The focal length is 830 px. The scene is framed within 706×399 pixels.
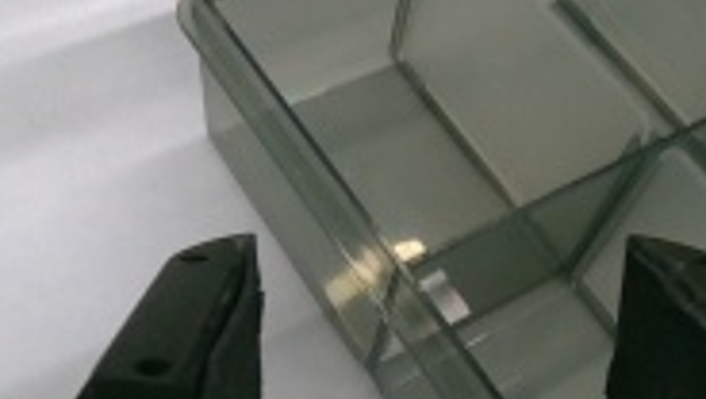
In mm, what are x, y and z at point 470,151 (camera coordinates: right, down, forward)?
(25, -10, 176)

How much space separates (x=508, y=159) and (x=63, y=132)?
8.9 centimetres

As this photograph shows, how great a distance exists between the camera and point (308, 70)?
18.0 cm

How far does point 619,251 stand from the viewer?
0.147m

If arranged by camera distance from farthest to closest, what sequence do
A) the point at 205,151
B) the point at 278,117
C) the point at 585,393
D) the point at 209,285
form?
the point at 205,151, the point at 585,393, the point at 278,117, the point at 209,285

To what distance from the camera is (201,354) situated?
0.229 feet

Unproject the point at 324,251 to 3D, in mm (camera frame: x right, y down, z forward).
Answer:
(-5, 9, 141)

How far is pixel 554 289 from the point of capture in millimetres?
160

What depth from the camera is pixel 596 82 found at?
136 millimetres

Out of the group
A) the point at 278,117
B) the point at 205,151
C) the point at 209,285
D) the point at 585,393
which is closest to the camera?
the point at 209,285

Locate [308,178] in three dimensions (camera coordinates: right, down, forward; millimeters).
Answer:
(-6, -3, 124)

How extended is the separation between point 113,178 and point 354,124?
0.051 meters

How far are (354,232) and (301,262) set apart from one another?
0.039 m

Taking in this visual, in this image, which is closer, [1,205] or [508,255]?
[508,255]

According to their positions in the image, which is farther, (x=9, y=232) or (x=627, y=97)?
(x=9, y=232)

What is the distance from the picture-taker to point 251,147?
0.497 ft

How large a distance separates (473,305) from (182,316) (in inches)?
3.13

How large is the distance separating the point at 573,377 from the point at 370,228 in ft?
0.197

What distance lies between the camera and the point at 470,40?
163 millimetres

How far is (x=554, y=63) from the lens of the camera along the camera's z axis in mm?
143

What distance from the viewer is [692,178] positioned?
0.126 metres

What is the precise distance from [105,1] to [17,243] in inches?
2.52
